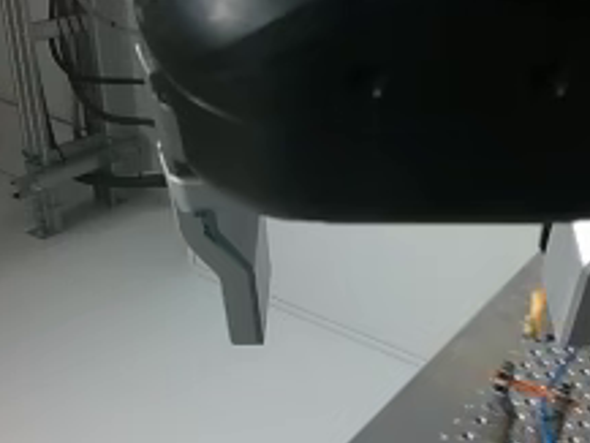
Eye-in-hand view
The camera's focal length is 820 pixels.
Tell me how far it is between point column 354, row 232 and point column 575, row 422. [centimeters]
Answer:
113
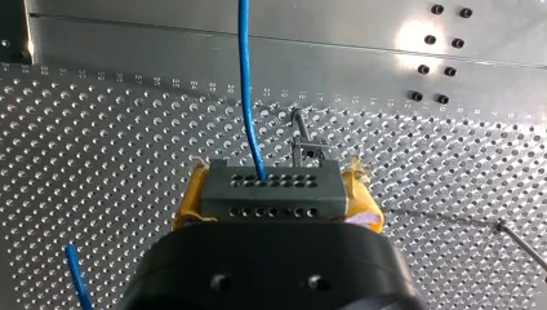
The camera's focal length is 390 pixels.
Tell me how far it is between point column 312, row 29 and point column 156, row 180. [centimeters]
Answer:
25
